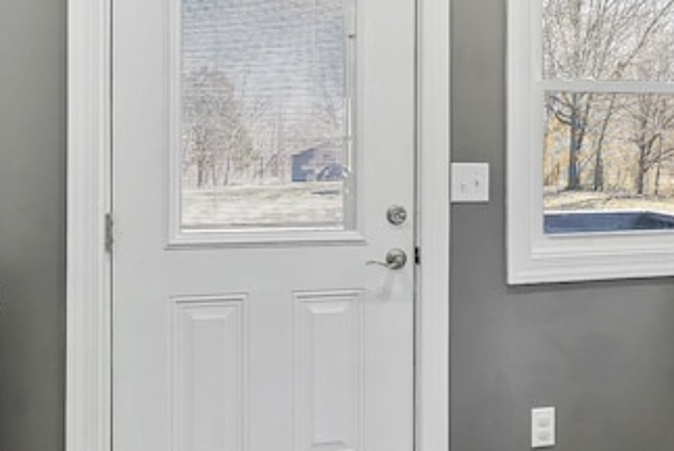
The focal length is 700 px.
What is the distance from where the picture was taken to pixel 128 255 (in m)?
2.13

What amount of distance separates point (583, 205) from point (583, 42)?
55cm

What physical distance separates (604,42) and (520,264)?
2.63ft

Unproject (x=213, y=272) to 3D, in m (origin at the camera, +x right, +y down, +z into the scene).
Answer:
(-0.36, 0.13, 2.16)

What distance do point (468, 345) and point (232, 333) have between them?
732mm

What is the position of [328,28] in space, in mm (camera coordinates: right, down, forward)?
(-21, -611, 2119)

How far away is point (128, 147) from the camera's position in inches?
82.0

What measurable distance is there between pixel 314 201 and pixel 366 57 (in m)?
0.47

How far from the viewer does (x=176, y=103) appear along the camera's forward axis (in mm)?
2085

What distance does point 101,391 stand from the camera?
2116mm

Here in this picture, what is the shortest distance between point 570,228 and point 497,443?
2.42 feet

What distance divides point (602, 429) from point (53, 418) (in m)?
1.68

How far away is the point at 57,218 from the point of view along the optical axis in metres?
2.06

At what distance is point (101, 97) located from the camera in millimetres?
2024

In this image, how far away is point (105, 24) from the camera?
2022mm

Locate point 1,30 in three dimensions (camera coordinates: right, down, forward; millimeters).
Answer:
(-908, -542, 1996)

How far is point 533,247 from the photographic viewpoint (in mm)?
2235

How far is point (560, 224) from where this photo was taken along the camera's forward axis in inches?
89.5
